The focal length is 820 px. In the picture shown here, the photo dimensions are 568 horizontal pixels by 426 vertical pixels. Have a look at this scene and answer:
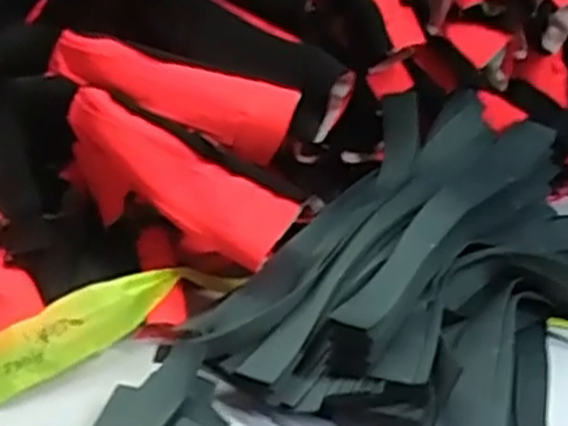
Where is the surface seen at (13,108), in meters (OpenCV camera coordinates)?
(-0.247, -0.095, 0.755)

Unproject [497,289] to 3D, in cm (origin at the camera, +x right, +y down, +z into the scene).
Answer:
(19.9, 7.2, 76.7)

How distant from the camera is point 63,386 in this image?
0.661 m

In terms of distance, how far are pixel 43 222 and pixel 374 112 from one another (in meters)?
0.364

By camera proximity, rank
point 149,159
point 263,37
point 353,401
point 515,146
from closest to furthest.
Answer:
point 353,401
point 149,159
point 263,37
point 515,146

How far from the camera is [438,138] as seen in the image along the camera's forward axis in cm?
88.9

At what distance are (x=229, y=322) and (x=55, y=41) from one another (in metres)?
0.300

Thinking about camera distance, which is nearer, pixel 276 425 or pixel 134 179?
pixel 276 425

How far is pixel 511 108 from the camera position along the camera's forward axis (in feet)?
3.093

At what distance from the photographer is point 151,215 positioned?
0.747 m

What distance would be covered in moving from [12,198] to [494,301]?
453 mm

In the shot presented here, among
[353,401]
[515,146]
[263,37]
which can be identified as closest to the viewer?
[353,401]

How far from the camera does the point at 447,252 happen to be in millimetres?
724

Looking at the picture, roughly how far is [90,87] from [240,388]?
30.3 cm

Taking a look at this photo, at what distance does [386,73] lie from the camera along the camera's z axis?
0.860 meters

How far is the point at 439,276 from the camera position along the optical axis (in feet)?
2.342

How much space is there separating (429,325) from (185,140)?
0.269 metres

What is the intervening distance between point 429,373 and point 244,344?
0.151 metres

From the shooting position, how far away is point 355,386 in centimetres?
62.6

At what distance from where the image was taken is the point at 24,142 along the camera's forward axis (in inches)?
29.38

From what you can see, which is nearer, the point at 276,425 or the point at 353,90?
the point at 276,425

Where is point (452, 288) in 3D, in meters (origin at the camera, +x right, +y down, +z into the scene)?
(0.150, 0.067, 0.731)

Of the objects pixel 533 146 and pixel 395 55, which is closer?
pixel 395 55
